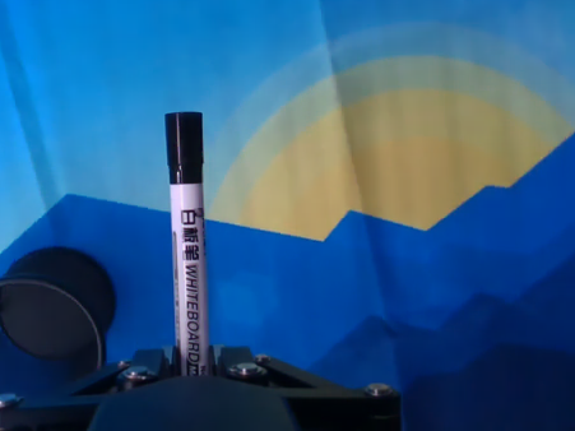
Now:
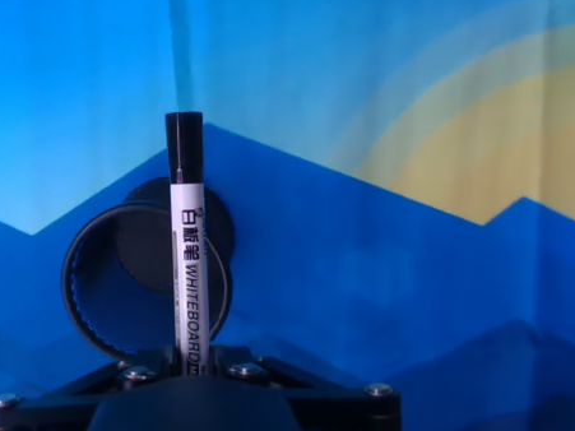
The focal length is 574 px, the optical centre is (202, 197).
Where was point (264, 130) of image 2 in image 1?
[121, 191]
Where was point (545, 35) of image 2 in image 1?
[333, 77]
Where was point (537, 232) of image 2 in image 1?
[369, 239]
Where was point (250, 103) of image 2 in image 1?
[104, 169]
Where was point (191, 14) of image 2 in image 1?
[36, 99]
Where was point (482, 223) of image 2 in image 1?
[322, 239]
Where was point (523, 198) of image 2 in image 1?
[350, 211]
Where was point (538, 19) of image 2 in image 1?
[330, 63]
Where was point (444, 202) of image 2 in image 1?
[287, 227]
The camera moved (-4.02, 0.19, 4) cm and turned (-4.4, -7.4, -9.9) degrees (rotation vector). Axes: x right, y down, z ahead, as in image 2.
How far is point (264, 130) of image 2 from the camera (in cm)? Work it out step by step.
Same point in image 1: (121, 191)
Lens distortion: small
Corrected for the turn = (121, 191) rotated by (4.4, 7.4, 9.9) degrees = (201, 140)
Shift in x = 201 - 264 = -63 px
Pixels from centre = 201 - 202 = -1 px
Depth = (focal length · move right - pixels from centre · move ahead) / shift = (574 · (-4.02) - (-1) · 4) / (-63) = (-2307.48 - (-4)) / (-63) = -2303.48 / (-63) = 36.6 cm
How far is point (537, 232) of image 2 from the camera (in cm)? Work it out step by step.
Same point in image 1: (369, 239)
Lens distortion: small
Corrected for the turn = (369, 239) rotated by (4.4, 7.4, 9.9) degrees = (445, 232)
Shift in x = 445 - 537 = -92 px
Pixels from centre = 445 - 202 = 243 px
Depth = (focal length · move right - pixels from centre · move ahead) / shift = (574 · (-4.02) - 243 · 4) / (-92) = (-2307.48 - 972) / (-92) = -3279.48 / (-92) = 35.6 cm
